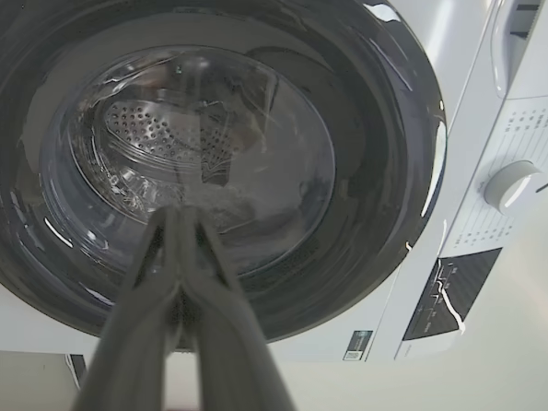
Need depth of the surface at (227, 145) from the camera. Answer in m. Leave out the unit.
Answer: 0.491
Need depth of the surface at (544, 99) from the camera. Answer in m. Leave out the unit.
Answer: 0.473
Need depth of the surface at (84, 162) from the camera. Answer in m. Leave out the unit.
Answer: 0.464
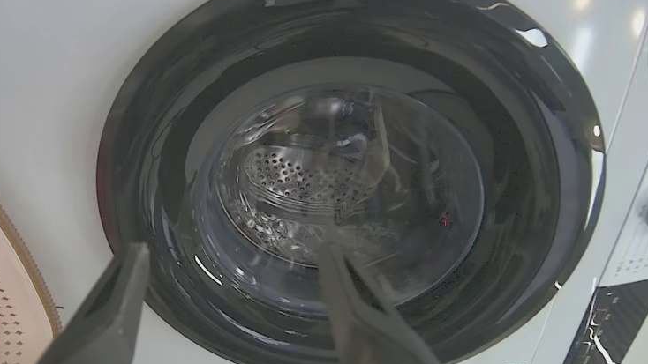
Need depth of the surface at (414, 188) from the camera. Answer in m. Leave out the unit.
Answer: 0.491
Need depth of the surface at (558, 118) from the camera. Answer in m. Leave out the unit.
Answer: 0.402
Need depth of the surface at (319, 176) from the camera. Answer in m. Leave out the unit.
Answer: 0.496
